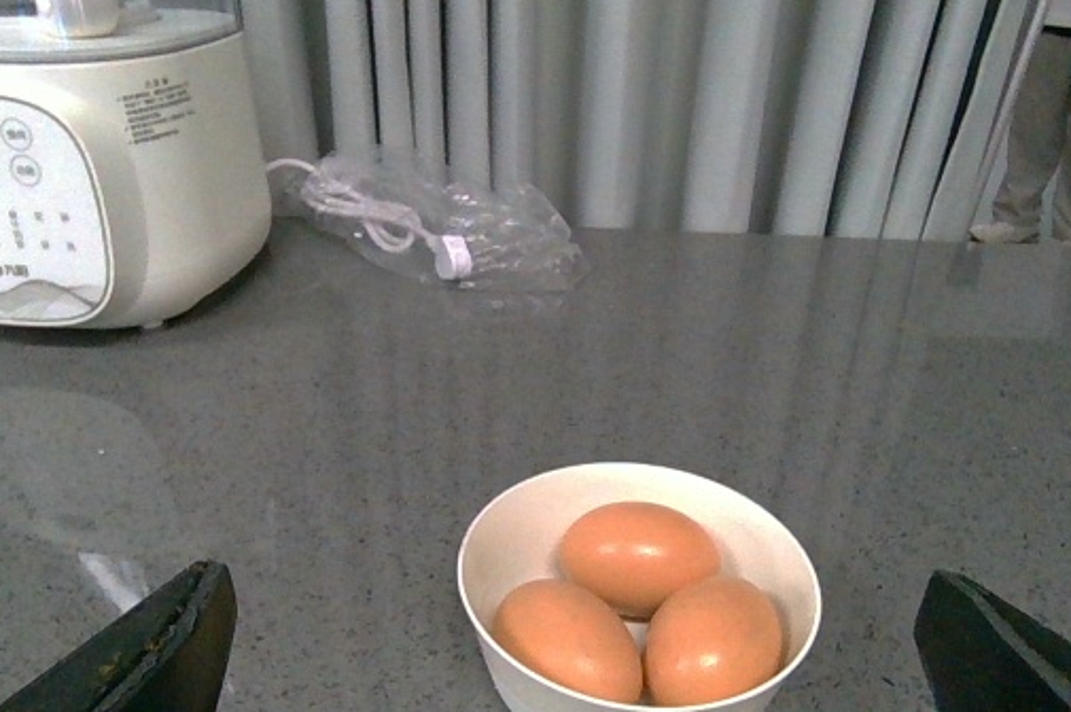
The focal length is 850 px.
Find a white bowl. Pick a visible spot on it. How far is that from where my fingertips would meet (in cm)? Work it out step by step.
Where the fingertips would meet: at (560, 594), depth: about 10.0 cm
White bowl: at (514, 537), depth: about 31.0 cm
Forward = object depth - fingertip depth = 31.0 - 10.0 = 21.0 cm
Right of the fingertips: about 0.0 cm
Down from the fingertips: about 2.6 cm
Total distance = sqrt(forward^2 + right^2 + down^2) = sqrt(21.0^2 + 0.0^2 + 2.6^2) = 21.2 cm
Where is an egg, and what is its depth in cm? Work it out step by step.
Location: (550, 621)
Edges: (501, 602), (642, 672)
Apparent size = sqrt((642 - 501)^2 + (672 - 602)^2) = 157 px
Actual size: about 5.0 cm
Distance = focal length * actual size / apparent size = 850 * 5.0 / 157 = 27.1 cm
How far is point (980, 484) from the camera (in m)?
0.40
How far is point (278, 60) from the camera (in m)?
0.66
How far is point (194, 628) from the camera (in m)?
0.09
